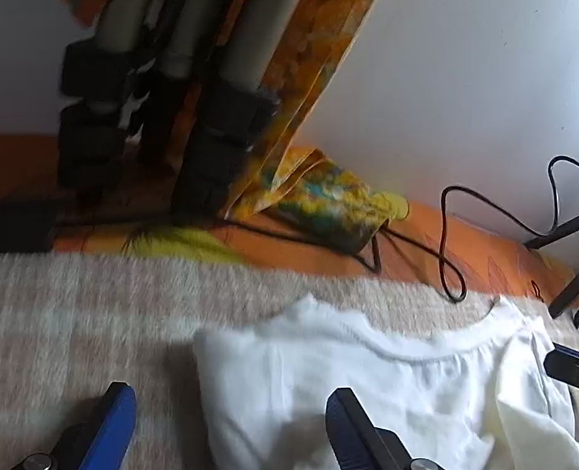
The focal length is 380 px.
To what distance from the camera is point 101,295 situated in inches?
4.84

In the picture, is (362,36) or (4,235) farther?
(362,36)

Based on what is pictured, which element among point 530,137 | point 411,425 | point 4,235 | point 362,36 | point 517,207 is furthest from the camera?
point 517,207

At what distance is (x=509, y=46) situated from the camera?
0.178 metres

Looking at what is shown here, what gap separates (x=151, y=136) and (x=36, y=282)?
8.5 centimetres

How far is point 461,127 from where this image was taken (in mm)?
223

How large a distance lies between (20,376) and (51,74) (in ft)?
0.454

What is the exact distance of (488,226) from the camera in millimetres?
319

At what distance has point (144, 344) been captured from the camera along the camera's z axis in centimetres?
11.9

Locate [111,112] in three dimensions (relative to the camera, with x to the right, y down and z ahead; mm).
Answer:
(-57, -43, 113)

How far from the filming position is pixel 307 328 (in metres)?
0.148

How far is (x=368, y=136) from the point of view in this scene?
216mm

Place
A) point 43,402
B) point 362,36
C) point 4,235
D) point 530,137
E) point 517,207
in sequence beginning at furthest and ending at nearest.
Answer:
1. point 517,207
2. point 530,137
3. point 362,36
4. point 4,235
5. point 43,402

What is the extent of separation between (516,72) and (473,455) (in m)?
0.219

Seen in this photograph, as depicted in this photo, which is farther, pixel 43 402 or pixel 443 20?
pixel 443 20

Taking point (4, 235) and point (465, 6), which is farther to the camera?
point (465, 6)

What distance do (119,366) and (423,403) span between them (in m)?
0.132

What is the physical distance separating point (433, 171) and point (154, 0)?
0.685 feet

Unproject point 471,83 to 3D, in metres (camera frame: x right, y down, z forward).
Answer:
(0.111, -0.093, 0.197)

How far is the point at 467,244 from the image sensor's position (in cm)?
28.3

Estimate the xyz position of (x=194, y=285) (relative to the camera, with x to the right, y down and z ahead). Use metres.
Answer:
(-0.036, 0.019, 0.143)

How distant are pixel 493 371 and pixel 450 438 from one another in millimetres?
71

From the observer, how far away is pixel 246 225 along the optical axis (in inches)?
7.13
